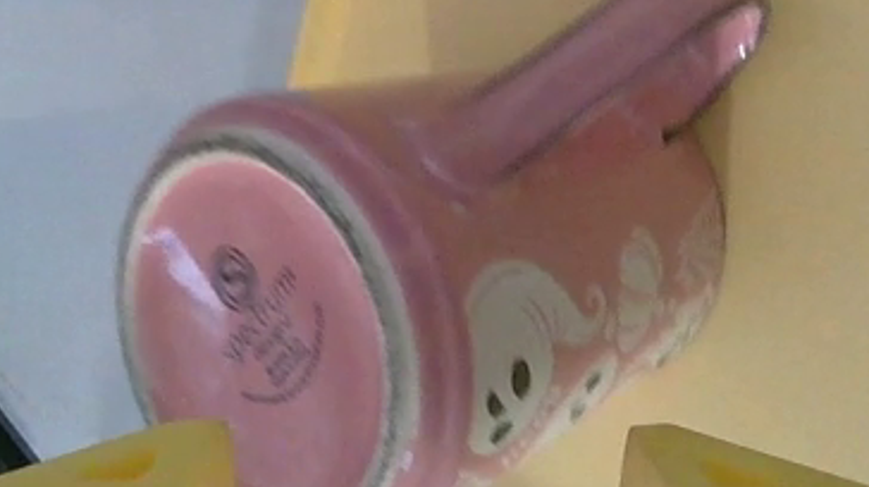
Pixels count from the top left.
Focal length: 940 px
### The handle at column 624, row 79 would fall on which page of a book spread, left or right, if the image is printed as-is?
Right.

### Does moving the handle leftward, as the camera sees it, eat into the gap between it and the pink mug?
Yes.

